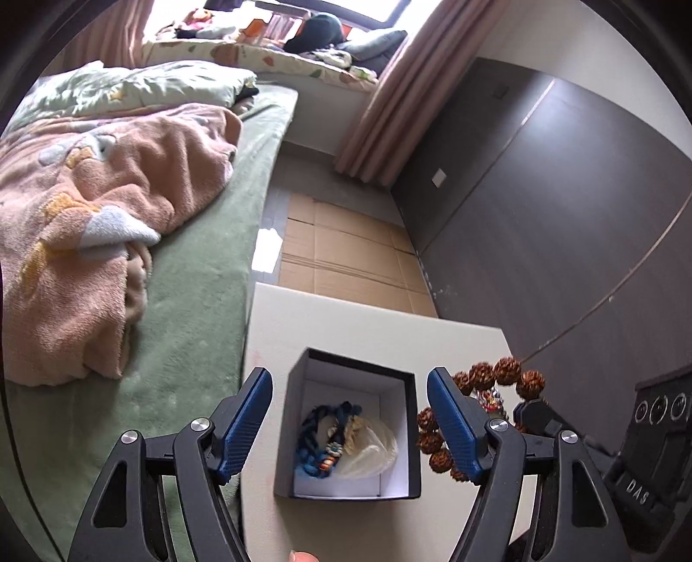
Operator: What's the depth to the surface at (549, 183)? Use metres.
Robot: Around 0.661 metres
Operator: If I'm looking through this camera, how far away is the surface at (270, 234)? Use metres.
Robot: Around 1.014 metres
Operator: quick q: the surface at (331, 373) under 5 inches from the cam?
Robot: No
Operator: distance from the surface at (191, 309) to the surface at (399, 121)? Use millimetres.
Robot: Around 1506 millimetres
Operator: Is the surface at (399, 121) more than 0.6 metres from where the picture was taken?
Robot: Yes
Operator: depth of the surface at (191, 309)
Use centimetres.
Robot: Around 23.6 centimetres
